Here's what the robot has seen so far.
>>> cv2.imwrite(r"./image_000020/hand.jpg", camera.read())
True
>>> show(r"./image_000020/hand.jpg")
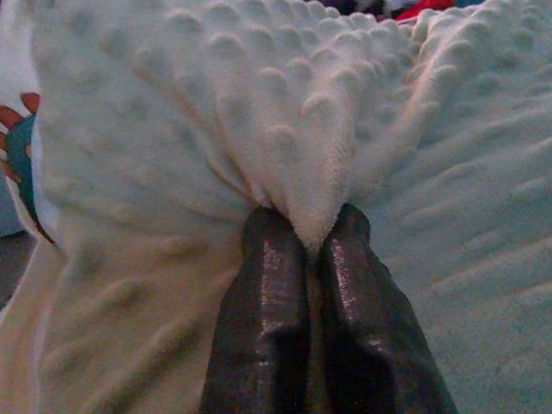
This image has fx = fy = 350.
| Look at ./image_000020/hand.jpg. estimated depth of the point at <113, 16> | 4.1 inches |
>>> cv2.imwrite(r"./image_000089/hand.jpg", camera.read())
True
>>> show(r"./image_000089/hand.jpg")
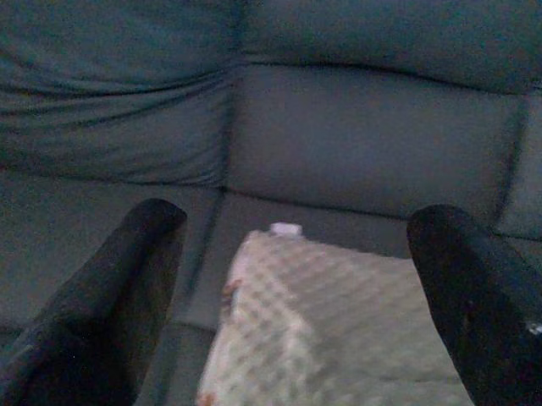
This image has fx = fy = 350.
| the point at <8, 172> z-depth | 22.3 inches |
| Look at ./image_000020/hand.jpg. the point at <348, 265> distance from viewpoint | 2.7 inches |
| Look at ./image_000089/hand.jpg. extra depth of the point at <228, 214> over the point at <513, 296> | 20.3 inches |
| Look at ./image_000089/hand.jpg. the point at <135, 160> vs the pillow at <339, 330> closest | The pillow at <339, 330> |
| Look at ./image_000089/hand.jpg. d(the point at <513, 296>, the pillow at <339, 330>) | 11.8 inches |
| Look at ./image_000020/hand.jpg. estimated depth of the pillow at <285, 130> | 3.6 inches |
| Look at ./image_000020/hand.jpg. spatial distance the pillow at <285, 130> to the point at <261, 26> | 2.2 inches |
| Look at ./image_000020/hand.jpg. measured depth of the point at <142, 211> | 3.8 inches |
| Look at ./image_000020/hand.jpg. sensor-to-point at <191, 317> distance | 3.3 inches |
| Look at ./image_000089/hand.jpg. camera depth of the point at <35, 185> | 21.7 inches |
